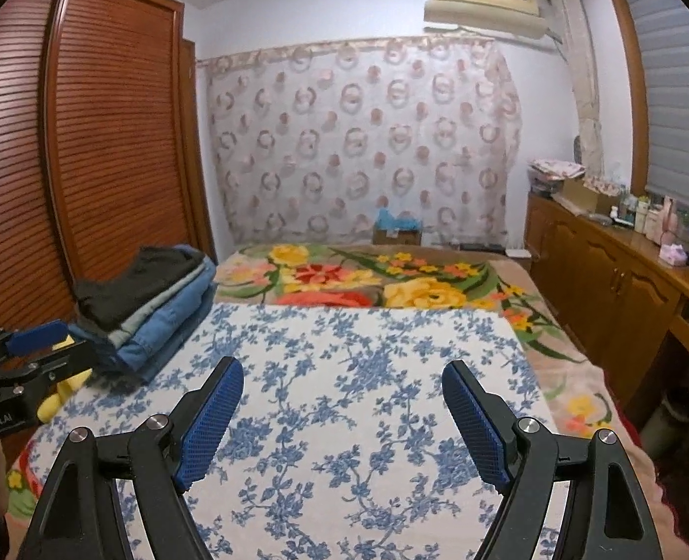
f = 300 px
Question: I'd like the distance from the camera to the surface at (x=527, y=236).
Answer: 1985 millimetres

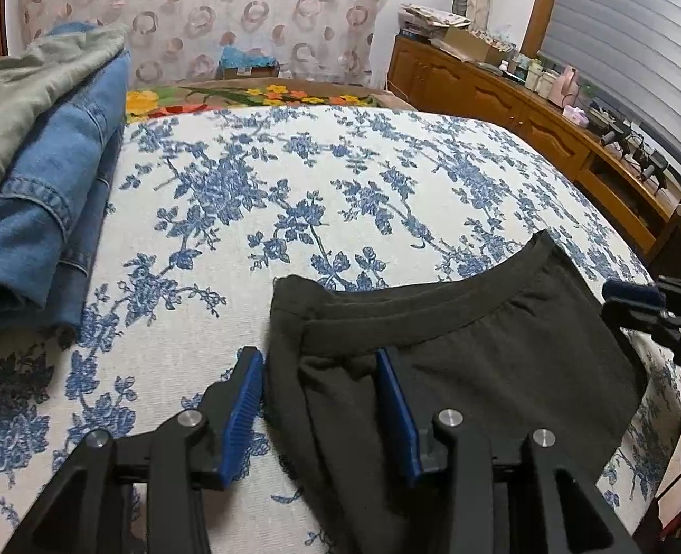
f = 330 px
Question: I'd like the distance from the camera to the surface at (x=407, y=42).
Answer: 1679 millimetres

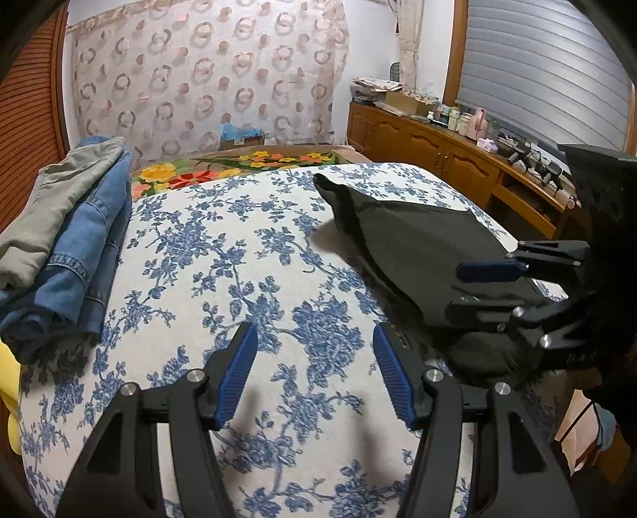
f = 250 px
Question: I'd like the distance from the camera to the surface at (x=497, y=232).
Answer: 308 millimetres

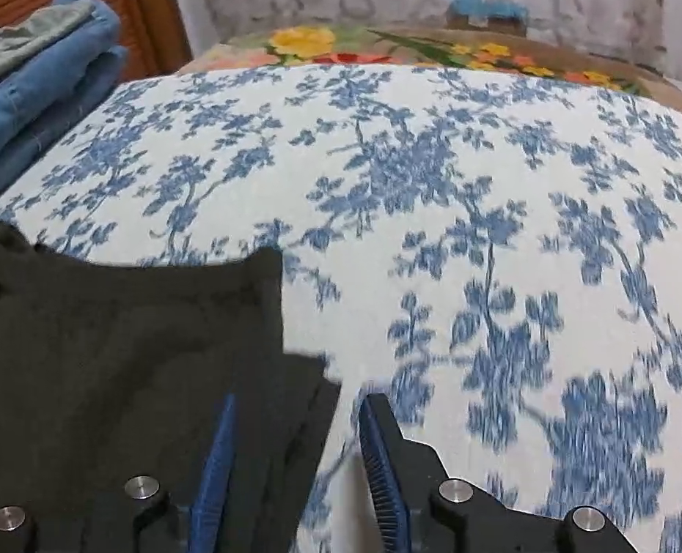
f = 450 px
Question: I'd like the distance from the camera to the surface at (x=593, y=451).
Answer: 124 millimetres

